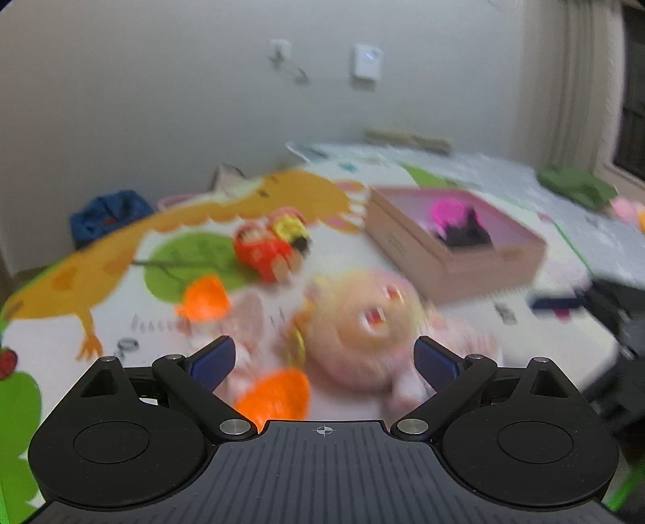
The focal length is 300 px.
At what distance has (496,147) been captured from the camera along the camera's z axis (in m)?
1.568

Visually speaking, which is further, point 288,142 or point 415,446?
point 288,142

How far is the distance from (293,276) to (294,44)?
1.144 m

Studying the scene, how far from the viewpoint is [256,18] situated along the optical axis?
0.881 metres

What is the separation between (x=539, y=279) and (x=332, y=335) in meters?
0.358

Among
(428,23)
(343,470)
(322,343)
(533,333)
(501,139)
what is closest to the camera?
(343,470)

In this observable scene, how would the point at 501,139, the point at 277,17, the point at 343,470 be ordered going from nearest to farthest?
the point at 343,470
the point at 277,17
the point at 501,139

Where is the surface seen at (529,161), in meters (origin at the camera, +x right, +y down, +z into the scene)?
(1.501, -0.766, 1.721)

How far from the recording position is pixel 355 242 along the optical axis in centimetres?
41.2

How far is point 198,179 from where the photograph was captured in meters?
1.172

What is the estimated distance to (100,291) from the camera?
268 mm

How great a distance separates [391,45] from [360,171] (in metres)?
0.996

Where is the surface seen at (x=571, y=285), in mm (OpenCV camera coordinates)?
(391, 30, 356)

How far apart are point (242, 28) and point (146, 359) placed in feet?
4.055

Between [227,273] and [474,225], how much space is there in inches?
11.47

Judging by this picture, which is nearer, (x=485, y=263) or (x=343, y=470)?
(x=343, y=470)

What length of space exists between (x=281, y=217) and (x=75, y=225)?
3.504 ft

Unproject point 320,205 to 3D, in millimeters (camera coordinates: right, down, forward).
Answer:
(-6, -99, 487)

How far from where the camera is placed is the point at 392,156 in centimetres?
102.1

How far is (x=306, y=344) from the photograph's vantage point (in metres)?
0.224

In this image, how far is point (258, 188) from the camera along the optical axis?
1.600 feet

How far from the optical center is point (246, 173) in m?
1.233

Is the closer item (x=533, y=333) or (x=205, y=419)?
(x=205, y=419)
